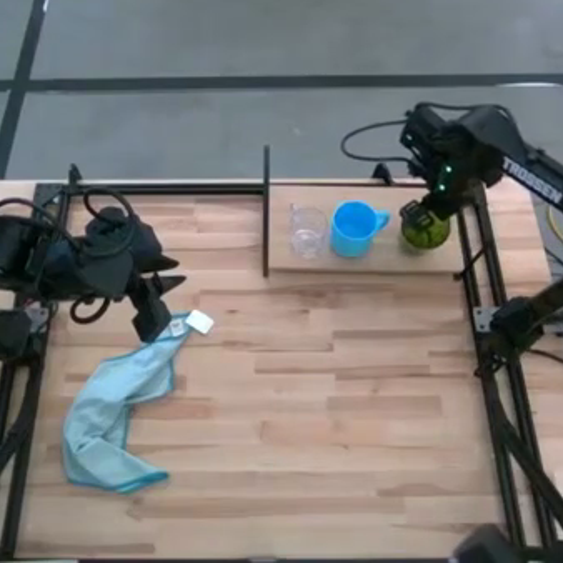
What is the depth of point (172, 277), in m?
0.710
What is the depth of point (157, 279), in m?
0.668
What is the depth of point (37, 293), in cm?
59.1
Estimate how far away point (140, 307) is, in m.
0.641
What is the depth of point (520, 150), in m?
0.714
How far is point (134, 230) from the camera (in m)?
0.622
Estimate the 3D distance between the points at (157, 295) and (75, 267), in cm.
13.7
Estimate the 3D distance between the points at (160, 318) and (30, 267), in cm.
15.6
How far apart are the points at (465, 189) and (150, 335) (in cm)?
55.2
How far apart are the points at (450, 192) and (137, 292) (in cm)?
53.1
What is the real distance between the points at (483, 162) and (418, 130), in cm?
12.5
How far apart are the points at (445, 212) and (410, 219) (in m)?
0.062
